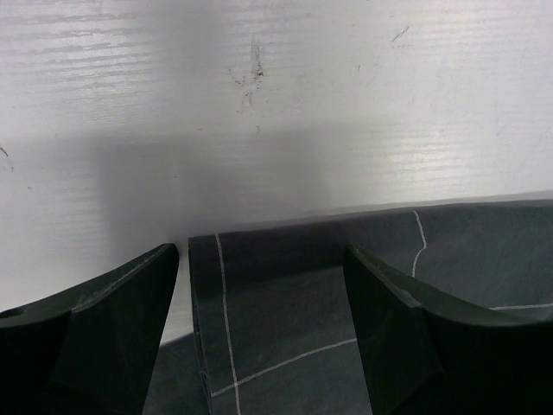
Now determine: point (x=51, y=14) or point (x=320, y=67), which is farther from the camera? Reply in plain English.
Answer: Of the pair point (x=51, y=14) and point (x=320, y=67), the one farther out is point (x=320, y=67).
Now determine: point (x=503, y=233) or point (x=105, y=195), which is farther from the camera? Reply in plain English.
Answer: Of the pair point (x=503, y=233) and point (x=105, y=195), the one farther out is point (x=503, y=233).
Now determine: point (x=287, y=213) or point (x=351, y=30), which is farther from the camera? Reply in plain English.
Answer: Of the pair point (x=287, y=213) and point (x=351, y=30), the one farther out is point (x=287, y=213).
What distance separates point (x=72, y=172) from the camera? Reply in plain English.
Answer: The camera sees point (x=72, y=172) at a depth of 125 millimeters.
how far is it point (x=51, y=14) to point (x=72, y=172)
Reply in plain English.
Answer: Taking depth into account, point (x=51, y=14) and point (x=72, y=172) are 51 millimeters apart.
